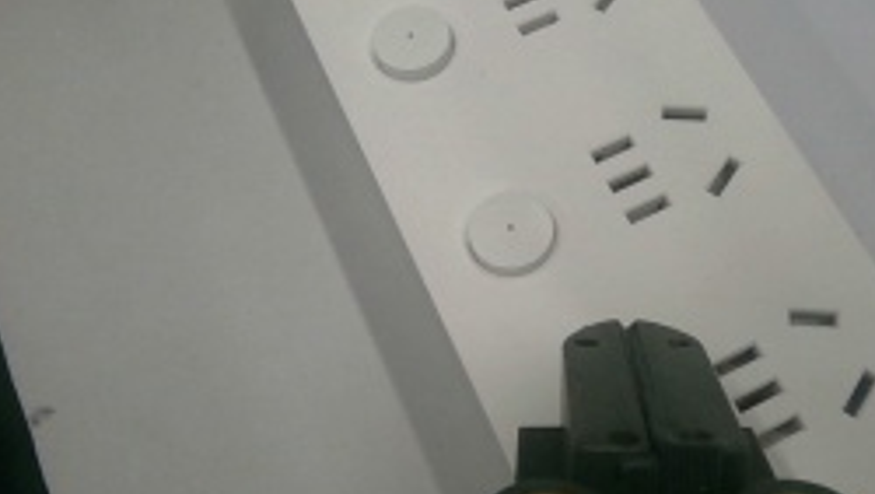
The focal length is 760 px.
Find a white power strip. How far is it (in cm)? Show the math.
Position in the image: (603, 190)
Edge pixels: (472, 380), (802, 162)
Apparent size = √((802 - 472)² + (380 - 162)²) = 396 px
Physical size ≈ 6.6 cm
Depth = focal length · physical size / apparent size = 760 · 6.6 / 396 = 12.7 cm
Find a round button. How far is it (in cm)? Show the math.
Position in the image: (407, 40)
Edge pixels: (372, 43), (453, 43)
Apparent size = 453 - 372 = 81 px
Physical size ≈ 1.5 cm
Depth = focal length · physical size / apparent size = 760 · 1.5 / 81 = 14.1 cm
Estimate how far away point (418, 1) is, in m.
0.14
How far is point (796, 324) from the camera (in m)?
0.12
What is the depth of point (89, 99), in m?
0.17
